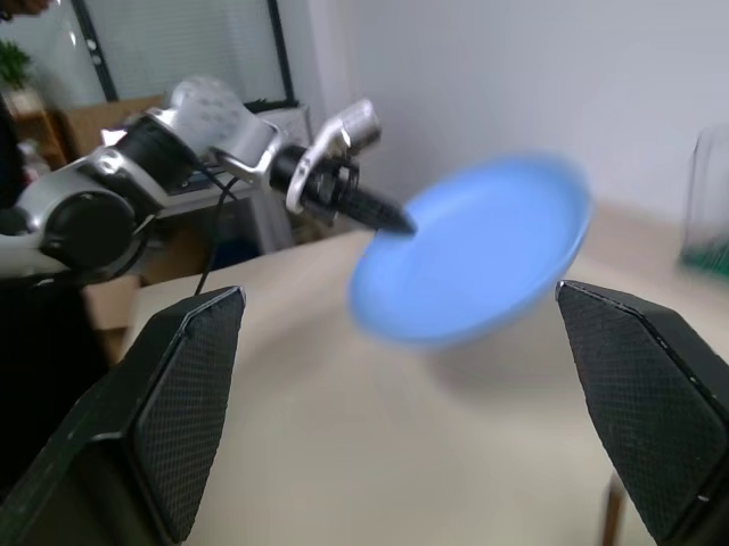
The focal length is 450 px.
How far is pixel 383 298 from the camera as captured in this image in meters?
0.371

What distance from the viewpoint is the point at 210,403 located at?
7.8 cm

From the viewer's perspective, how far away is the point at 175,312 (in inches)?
3.08

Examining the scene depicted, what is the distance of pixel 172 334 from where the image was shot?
70mm

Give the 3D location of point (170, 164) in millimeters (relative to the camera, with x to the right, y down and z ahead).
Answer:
(-159, -92, 379)

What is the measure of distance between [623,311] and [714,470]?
0.090 ft

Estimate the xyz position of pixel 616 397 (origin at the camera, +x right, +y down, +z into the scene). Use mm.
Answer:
(46, 22, 78)

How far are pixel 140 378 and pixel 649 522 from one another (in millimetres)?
81

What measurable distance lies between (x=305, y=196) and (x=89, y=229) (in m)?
0.171

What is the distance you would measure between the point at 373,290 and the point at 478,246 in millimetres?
96

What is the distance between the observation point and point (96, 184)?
0.343 metres

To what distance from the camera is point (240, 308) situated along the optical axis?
0.335 ft

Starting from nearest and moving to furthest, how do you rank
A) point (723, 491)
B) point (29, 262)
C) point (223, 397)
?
1. point (723, 491)
2. point (223, 397)
3. point (29, 262)

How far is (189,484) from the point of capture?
6.9 cm

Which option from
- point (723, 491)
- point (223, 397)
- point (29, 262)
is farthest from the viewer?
point (29, 262)

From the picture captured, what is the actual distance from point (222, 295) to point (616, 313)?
0.246 ft

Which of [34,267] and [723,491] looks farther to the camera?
[34,267]

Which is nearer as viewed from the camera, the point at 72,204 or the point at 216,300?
the point at 216,300

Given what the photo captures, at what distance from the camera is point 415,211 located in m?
0.432

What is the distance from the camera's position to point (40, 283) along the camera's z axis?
34.5 centimetres

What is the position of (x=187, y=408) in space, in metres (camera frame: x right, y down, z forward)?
(-0.026, 0.021, 0.069)

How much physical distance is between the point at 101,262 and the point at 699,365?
373mm

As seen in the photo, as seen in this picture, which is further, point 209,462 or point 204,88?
point 204,88
